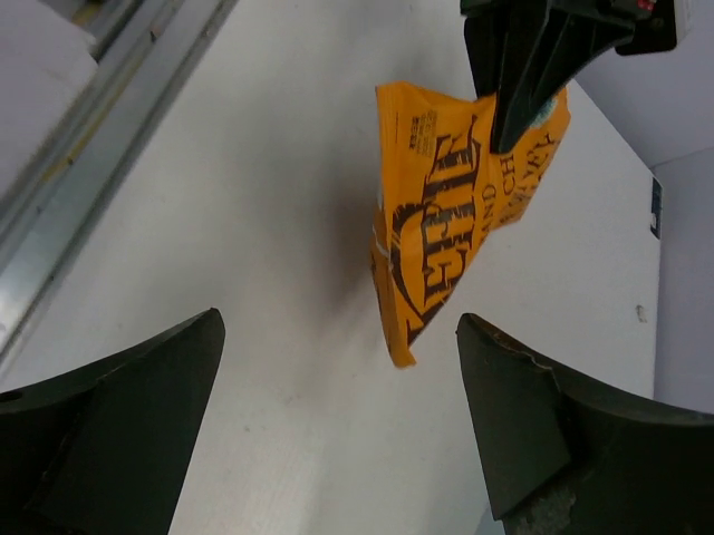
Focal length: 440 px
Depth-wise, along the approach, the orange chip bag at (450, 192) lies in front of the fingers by four inches.
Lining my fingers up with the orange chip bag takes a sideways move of two inches right.
